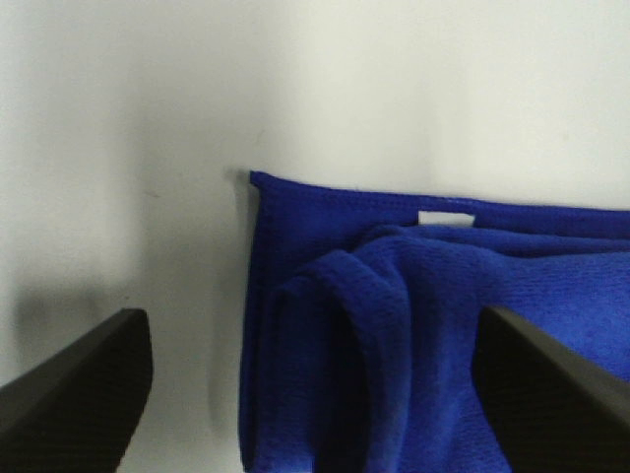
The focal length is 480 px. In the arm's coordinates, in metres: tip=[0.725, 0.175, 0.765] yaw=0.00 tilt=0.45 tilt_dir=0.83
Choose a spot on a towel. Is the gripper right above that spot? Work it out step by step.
Towel: at (394, 326)
Spot straight below the gripper: (293, 326)
Gap right in the picture ≈ 0.023 m
Gap up in the picture ≈ 0.002 m
Picture right, in the arm's axes = (cos(yaw), sin(yaw)) = (cos(0.00), sin(0.00)) = (1.000, 0.000)
Picture up, in the arm's axes = (-sin(yaw), cos(yaw)) = (0.000, 1.000)
Move = gap right × picture right + gap up × picture up = 0.023 × (1.000, 0.000) + 0.002 × (0.000, 1.000) = (0.023, 0.002) m
New position = tip + move = (0.725, 0.175) + (0.023, 0.002) = (0.748, 0.177) m
Length of the move = √(0.023² + 0.002²) = 0.023 m
Lined up (within 0.02 m)? 0.023 ≥ 0.02, so no
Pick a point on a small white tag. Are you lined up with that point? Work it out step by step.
Small white tag: at (445, 218)
Spot straight below the gripper: (293, 326)
Gap right in the picture ≈ 0.066 m
Gap up in the picture ≈ 0.029 m
Picture right, in the arm's axes = (cos(yaw), sin(yaw)) = (cos(0.00), sin(0.00)) = (1.000, 0.000)
Picture up, in the arm's axes = (-sin(yaw), cos(yaw)) = (0.000, 1.000)
Move = gap right × picture right + gap up × picture up = 0.066 × (1.000, 0.000) + 0.029 × (0.000, 1.000) = (0.066, 0.029) m
New position = tip + move = (0.725, 0.175) + (0.066, 0.029) = (0.791, 0.204) m
Length of the move = √(0.066² + 0.029²) = 0.072 m
Lined up (within 0.02 m)? 0.072 ≥ 0.02, so no
